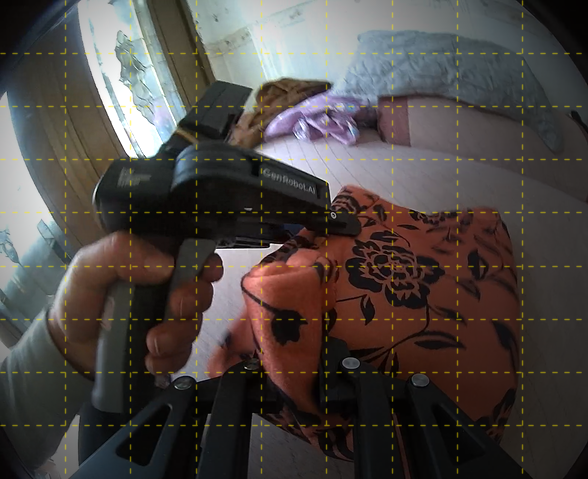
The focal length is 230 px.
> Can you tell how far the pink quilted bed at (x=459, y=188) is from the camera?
324 millimeters.
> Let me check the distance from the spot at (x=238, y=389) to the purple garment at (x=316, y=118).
627 millimeters.
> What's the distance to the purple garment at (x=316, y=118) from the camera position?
526 millimeters.
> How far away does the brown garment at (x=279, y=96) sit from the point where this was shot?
823 millimeters.
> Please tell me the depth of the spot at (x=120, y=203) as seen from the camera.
69 millimeters.
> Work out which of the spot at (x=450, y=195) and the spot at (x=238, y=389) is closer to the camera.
The spot at (x=238, y=389).
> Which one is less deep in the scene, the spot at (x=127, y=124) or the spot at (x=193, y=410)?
The spot at (x=193, y=410).
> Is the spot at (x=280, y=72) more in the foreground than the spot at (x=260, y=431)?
No.
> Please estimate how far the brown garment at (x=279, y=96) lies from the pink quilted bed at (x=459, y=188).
860 millimeters.
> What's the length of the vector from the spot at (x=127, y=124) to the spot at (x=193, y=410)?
1113 millimeters.
